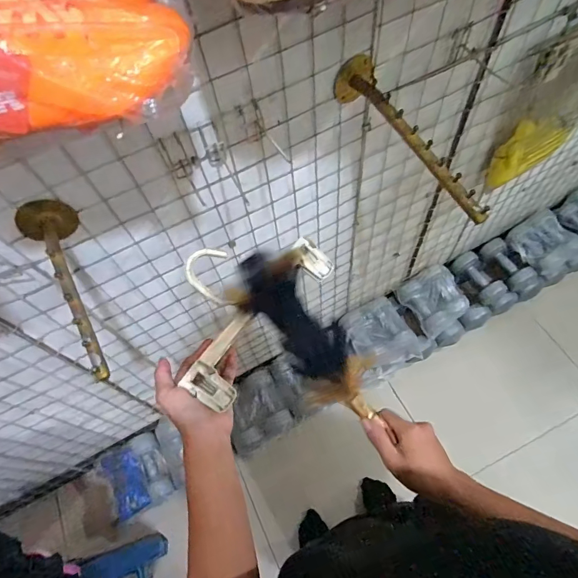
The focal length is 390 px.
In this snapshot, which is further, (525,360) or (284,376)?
(525,360)

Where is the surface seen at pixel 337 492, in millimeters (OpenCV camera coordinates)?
(151, 644, 1183)

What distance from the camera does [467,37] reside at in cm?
65.6

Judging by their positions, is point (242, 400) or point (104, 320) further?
point (242, 400)

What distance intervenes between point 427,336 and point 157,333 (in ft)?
2.913

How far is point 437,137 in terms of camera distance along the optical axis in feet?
2.738

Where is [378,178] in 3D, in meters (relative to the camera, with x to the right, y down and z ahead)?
(0.193, -0.236, 0.847)

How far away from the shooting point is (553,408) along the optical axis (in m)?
1.556

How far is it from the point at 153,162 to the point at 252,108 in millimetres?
161

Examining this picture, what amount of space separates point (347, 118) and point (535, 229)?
1135 millimetres

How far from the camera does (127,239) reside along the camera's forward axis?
63.9 cm

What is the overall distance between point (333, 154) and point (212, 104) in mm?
272

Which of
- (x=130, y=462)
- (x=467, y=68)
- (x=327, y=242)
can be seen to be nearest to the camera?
(x=467, y=68)

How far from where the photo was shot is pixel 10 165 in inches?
18.29

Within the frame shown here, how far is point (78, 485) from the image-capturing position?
1.333 m

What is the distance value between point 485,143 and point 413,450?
0.793m

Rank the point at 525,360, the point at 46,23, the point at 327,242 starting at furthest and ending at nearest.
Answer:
1. the point at 525,360
2. the point at 327,242
3. the point at 46,23

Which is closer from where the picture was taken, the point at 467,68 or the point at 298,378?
the point at 467,68

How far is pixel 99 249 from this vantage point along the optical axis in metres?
0.625

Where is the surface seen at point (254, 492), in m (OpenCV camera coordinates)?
(-0.115, 0.666, 1.225)

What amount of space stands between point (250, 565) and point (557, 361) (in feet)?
4.873

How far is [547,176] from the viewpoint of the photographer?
1303 millimetres

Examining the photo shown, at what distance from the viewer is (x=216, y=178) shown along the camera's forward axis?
63.1 cm
